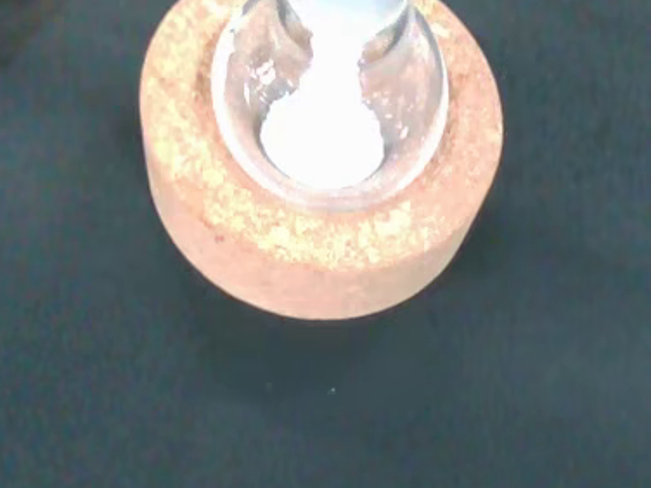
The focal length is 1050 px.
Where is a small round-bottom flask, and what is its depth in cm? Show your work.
Location: (329, 75)
Endpoints: (212, 89), (447, 89)
Size in pixels = 447 − 212 = 235 px
True size ≈ 4.9 cm
Depth = focal length × true size / size in pixels = 1050 × 4.9 / 235 = 21.9 cm
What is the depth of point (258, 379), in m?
0.240
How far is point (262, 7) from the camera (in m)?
0.207
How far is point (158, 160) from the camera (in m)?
0.217
